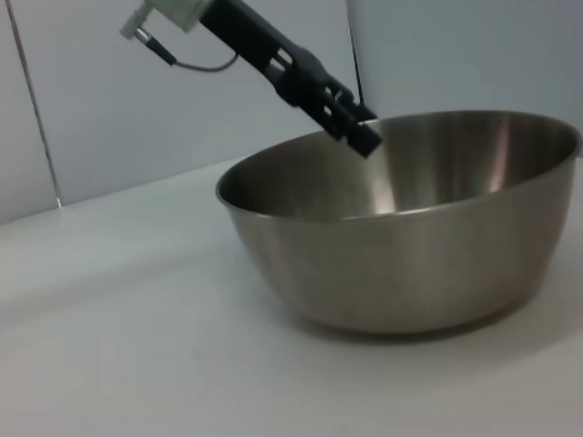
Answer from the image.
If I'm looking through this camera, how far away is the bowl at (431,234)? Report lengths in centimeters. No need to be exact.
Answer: 39 cm
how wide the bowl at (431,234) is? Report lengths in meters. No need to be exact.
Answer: 0.19 m
